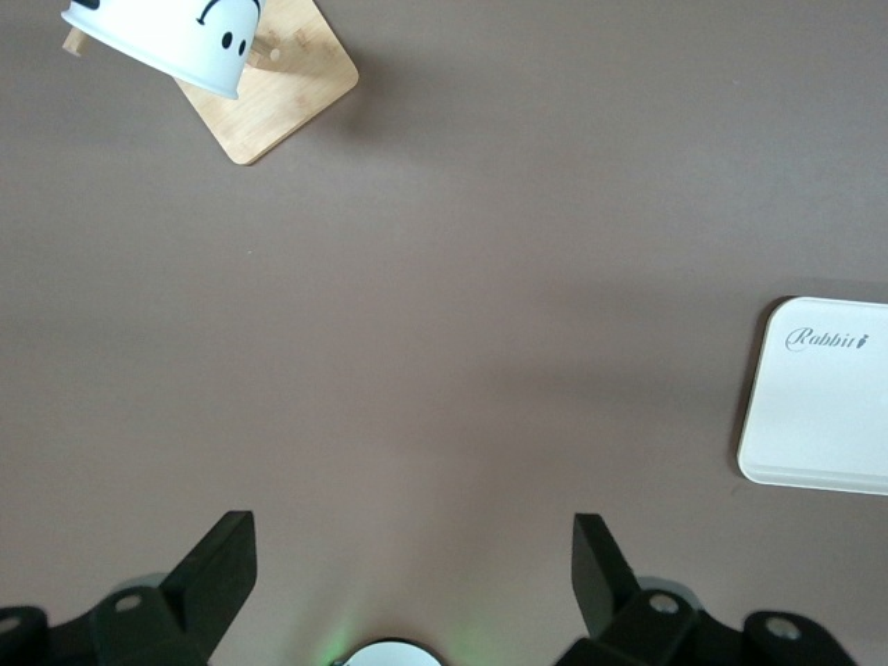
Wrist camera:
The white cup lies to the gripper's left.
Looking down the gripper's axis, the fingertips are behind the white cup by 14.5 centimetres.
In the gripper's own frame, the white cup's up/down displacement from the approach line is 21.3 centimetres up.
